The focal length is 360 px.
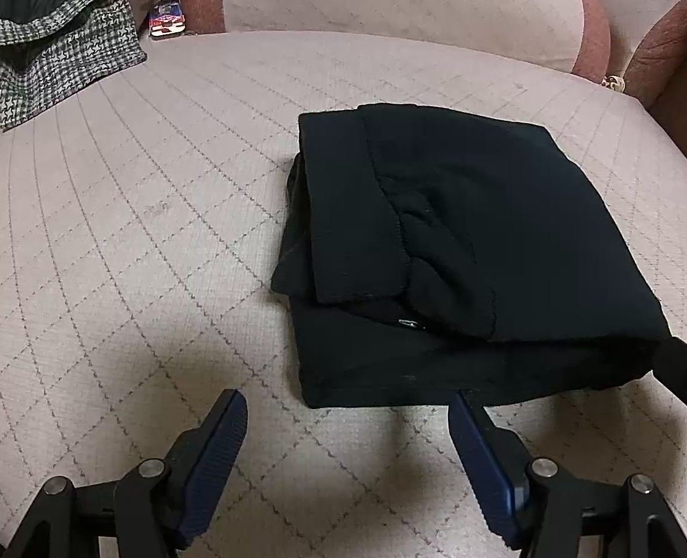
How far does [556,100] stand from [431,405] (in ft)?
1.460

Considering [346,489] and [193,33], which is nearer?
[346,489]

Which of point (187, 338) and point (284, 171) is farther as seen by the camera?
point (284, 171)

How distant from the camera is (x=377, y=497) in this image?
5.05 inches

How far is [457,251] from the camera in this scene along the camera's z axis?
14.3 centimetres

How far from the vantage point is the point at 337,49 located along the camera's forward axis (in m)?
0.396

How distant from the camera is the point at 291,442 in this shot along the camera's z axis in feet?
0.458

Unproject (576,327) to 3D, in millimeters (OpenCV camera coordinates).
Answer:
(97, 19, 127)

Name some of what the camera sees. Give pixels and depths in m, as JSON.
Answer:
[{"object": "quilted sofa seat", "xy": [115, 233], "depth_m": 0.204}]

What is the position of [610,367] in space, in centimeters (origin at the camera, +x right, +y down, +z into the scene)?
(13.9, 4.4, 14.6)

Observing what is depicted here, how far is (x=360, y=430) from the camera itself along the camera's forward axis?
0.145 metres

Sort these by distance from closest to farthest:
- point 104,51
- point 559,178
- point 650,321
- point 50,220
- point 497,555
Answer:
point 497,555
point 650,321
point 559,178
point 50,220
point 104,51

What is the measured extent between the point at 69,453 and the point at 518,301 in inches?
8.47

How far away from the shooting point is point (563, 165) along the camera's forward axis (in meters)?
0.191

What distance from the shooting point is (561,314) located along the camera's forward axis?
0.425 feet

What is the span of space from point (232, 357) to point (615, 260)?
0.202 meters

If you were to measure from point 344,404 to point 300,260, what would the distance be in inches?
2.53

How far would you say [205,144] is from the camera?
260 mm
